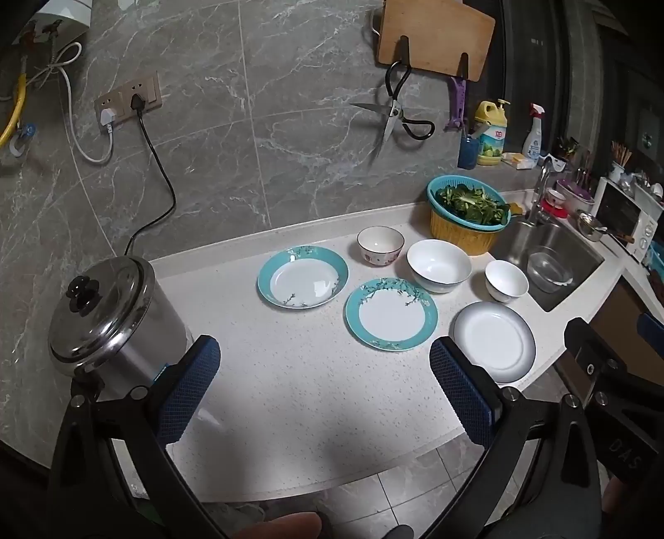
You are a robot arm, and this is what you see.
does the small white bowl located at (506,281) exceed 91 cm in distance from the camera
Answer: no
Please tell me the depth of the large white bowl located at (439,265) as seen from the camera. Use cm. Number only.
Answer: 61.8
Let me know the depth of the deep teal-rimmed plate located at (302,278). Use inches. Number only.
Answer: 23.8
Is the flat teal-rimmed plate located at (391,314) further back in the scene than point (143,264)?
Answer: yes
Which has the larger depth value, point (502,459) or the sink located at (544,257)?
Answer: sink located at (544,257)
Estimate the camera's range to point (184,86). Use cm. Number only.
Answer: 36.4
